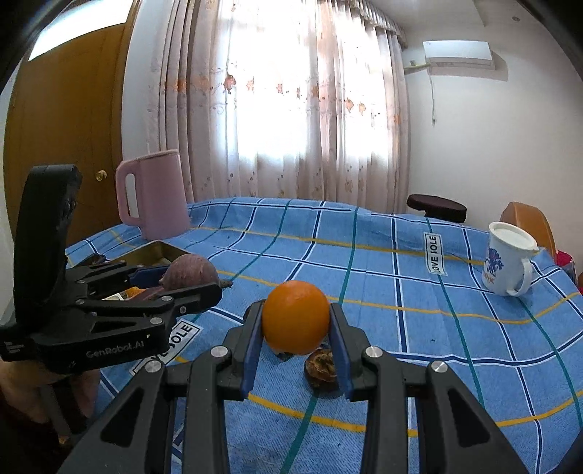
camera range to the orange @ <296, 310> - 0.102 meters
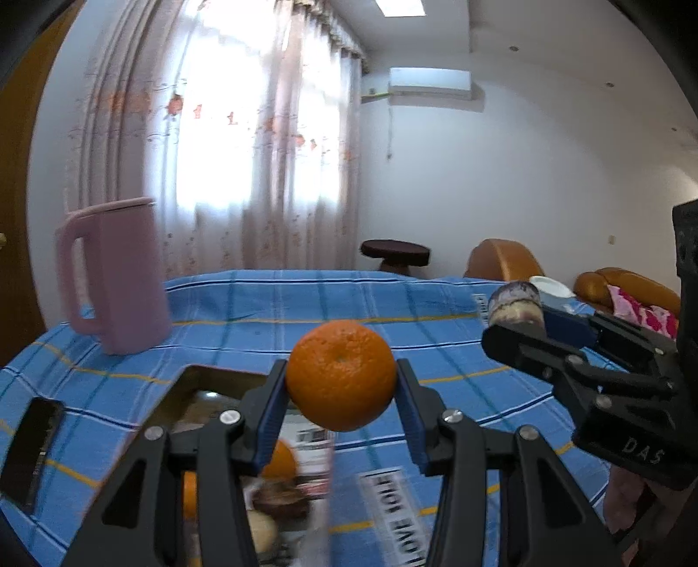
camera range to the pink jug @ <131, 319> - 0.287 meters
